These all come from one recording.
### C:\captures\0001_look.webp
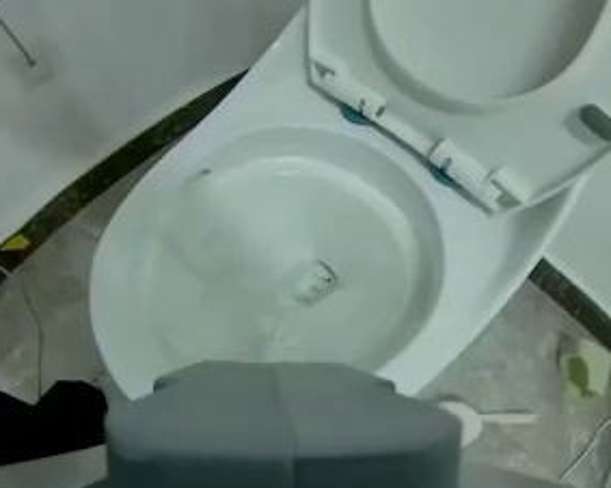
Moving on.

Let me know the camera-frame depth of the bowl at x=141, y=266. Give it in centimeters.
about 33.0 centimetres
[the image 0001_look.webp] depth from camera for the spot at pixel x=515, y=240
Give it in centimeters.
about 33.2 centimetres
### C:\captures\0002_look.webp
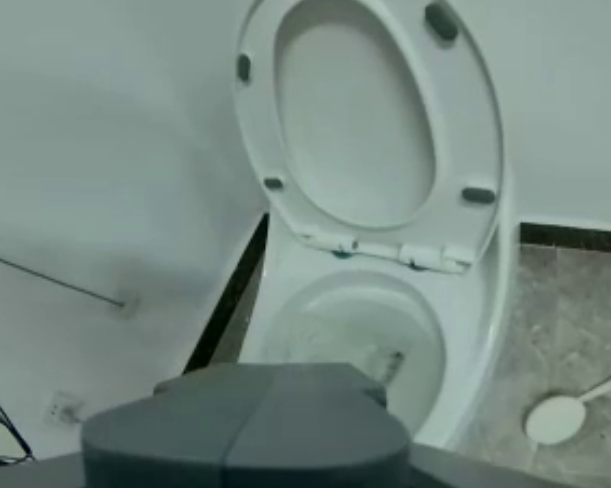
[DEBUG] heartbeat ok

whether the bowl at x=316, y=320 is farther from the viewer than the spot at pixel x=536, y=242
no
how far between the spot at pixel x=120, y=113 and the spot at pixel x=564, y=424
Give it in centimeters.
about 134.3 centimetres
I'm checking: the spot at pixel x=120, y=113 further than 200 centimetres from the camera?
no
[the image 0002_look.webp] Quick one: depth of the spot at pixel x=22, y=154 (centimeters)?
about 60.0 centimetres
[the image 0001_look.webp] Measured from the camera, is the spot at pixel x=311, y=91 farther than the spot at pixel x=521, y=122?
yes
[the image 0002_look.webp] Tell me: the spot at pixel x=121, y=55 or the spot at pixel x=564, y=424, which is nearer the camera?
the spot at pixel x=564, y=424
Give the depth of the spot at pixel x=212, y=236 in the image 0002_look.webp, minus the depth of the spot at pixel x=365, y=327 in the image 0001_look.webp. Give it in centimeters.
70.7 centimetres
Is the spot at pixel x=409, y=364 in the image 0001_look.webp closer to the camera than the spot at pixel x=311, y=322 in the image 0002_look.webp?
yes
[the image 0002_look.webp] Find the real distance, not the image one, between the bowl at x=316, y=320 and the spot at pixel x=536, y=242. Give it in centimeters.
about 70.6 centimetres
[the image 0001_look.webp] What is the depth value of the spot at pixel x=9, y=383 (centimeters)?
about 55.7 centimetres
